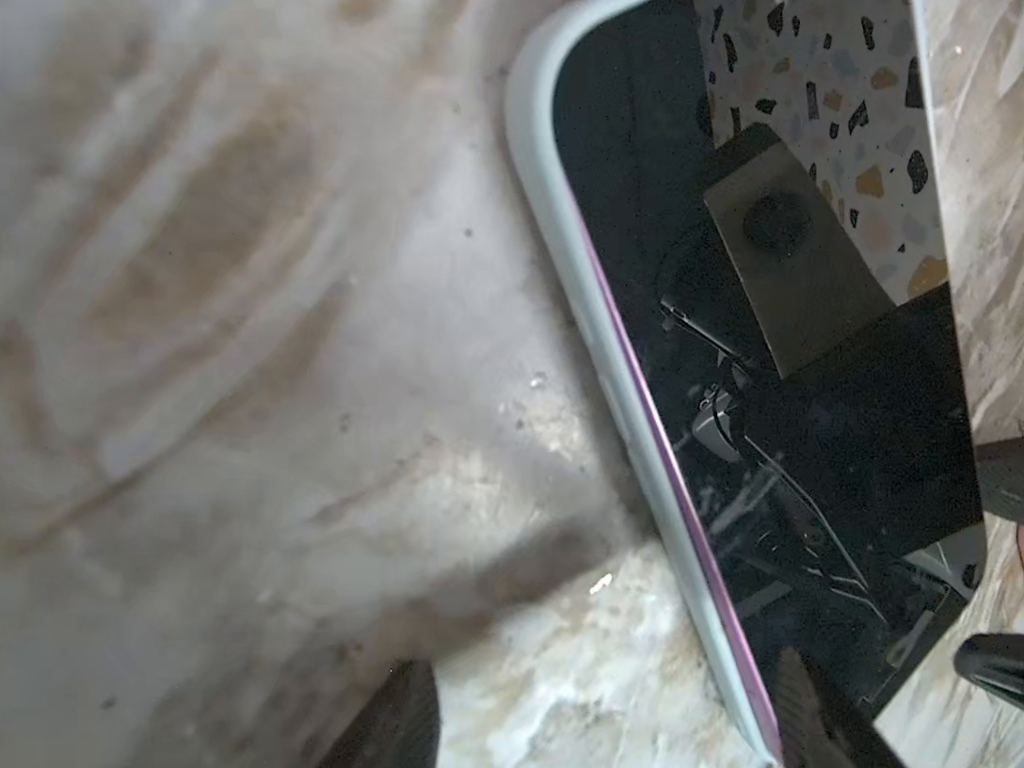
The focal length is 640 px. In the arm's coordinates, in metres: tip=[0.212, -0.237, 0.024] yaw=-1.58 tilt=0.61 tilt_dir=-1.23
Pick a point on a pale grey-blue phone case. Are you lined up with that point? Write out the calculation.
Pale grey-blue phone case: pixel (532, 134)
Going straight down, the gripper lands at: (545, 636)
Offset right in the image ≈ -0.003 m
Offset up in the image ≈ 0.076 m
Image right, in the arm's axes = (cos(yaw), sin(yaw)) = (cos(-1.58), sin(-1.58)) = (-0.009, -1.000)
Image up, in the arm's axes = (-sin(yaw), cos(yaw)) = (1.000, -0.009)
Move = offset right · image right + offset up · image up = -0.003 · (-0.009, -1.000) + 0.076 · (1.000, -0.009) = (0.076, 0.002) m
Goal = tip + move = (0.212, -0.237) + (0.076, 0.002) = (0.288, -0.235) m
Length of the move = √(0.076² + 0.002²) = 0.076 m
Lined up (within 0.02 m)? 0.076 ≥ 0.02, so no
